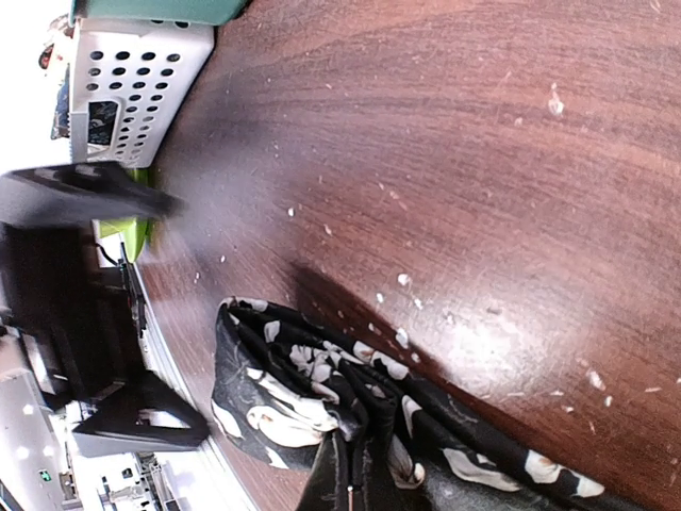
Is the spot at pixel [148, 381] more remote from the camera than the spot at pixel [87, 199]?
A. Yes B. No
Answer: A
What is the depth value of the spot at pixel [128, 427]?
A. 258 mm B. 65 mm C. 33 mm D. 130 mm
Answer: D
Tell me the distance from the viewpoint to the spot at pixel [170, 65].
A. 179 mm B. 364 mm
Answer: A
